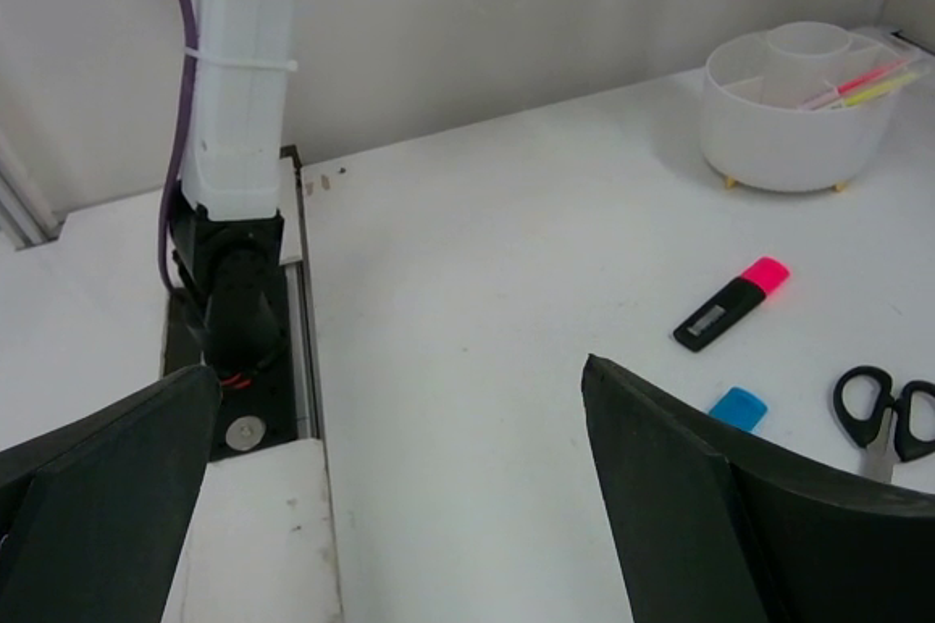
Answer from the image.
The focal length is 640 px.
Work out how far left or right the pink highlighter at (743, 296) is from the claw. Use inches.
Maybe 9.6in right.
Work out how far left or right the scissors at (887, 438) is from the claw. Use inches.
Maybe 11.4in right.
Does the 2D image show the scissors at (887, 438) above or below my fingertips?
The scissors at (887, 438) appears below the fingertips in the 2D image.
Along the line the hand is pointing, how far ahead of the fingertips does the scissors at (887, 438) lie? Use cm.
That'd be 9.6cm.
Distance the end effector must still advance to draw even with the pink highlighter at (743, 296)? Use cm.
21.7cm in the pointing direction.
